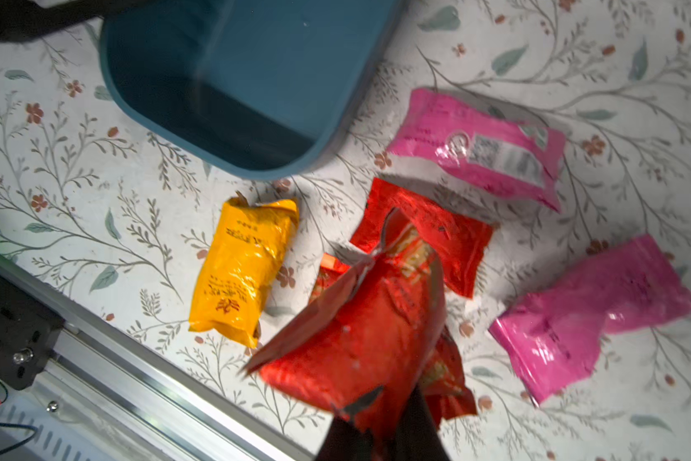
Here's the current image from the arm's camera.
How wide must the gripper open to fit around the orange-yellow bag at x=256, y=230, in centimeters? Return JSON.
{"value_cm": 5.0}
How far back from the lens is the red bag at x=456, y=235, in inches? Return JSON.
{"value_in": 8.0}
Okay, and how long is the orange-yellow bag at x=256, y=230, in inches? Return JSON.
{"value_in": 3.8}
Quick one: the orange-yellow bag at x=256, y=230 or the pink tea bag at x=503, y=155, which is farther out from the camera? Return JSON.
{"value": "orange-yellow bag"}
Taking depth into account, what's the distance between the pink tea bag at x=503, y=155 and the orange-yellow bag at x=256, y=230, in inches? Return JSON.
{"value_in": 6.8}
